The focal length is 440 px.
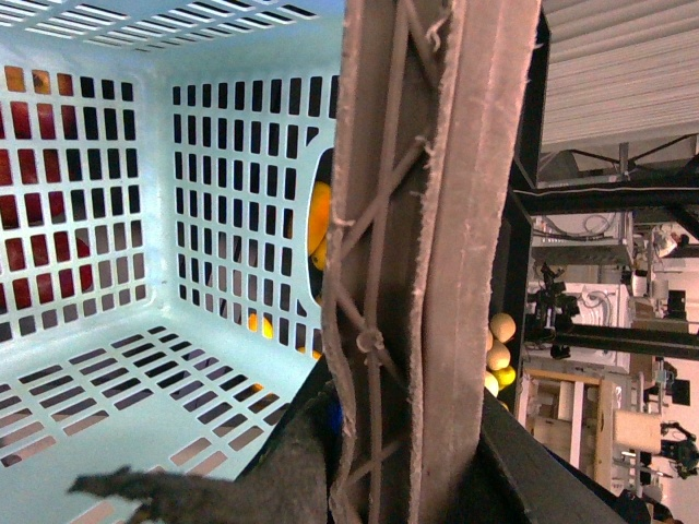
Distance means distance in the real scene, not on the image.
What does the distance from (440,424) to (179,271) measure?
339mm

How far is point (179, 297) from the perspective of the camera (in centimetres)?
38.0

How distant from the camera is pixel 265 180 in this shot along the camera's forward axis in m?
0.299

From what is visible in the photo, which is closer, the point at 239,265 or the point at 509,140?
the point at 509,140

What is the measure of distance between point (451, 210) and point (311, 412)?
42mm

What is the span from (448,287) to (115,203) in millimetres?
327

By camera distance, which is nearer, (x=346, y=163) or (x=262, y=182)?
(x=346, y=163)

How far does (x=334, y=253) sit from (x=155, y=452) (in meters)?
0.236

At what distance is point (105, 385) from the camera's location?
0.272m

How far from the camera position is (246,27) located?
9.35 inches

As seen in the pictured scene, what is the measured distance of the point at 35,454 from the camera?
240 millimetres

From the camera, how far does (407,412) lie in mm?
73

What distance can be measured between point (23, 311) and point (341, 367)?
311mm

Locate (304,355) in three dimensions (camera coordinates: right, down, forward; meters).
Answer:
(-0.032, 0.064, 0.320)

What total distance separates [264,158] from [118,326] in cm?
18.6

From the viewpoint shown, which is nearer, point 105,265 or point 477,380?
point 477,380

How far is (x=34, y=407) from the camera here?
270 mm

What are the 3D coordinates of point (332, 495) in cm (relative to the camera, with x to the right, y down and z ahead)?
(-0.3, 3.8, 7.3)

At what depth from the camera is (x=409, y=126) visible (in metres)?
0.072

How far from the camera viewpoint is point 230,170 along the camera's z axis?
29.8 centimetres

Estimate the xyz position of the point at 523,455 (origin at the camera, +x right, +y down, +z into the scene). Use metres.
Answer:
(0.027, 0.029, 0.068)
